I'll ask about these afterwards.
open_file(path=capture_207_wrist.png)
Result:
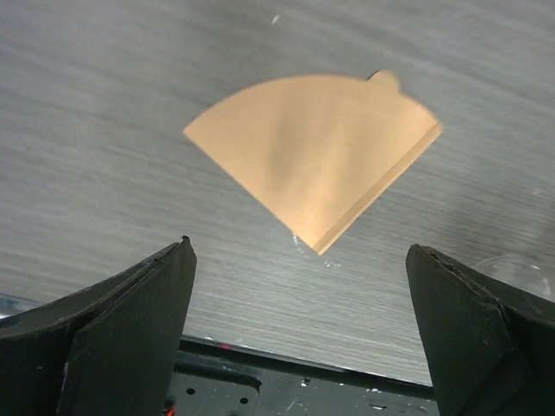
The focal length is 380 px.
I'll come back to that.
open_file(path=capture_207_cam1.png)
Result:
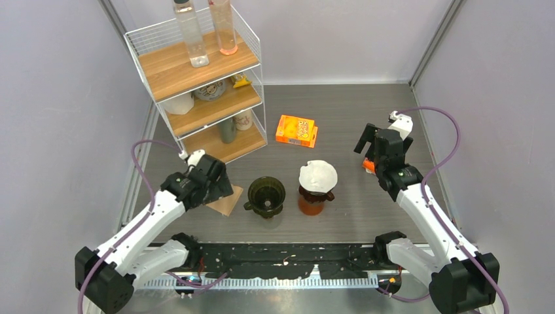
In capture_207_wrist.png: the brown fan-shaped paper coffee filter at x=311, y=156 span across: 100 millimetres
